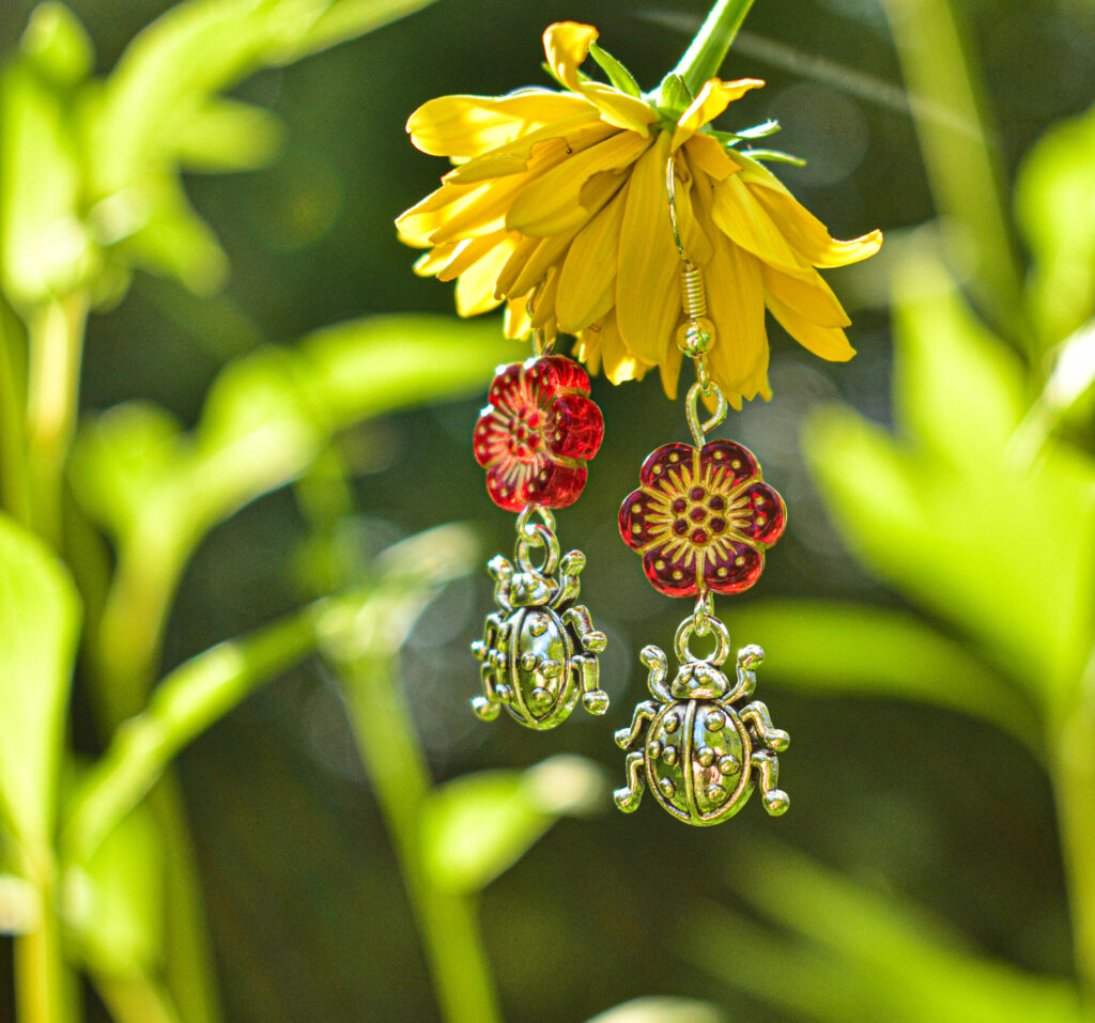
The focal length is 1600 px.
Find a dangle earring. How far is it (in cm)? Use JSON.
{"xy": [702, 558], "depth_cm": 13.9}
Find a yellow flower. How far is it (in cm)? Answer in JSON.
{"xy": [613, 229], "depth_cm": 13.7}
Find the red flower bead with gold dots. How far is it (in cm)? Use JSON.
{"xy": [700, 517], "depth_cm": 13.9}
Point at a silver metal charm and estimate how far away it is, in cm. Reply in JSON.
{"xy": [538, 634], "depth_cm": 14.2}
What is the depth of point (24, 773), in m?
0.208
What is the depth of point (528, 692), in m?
0.141
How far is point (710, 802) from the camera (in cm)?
13.3
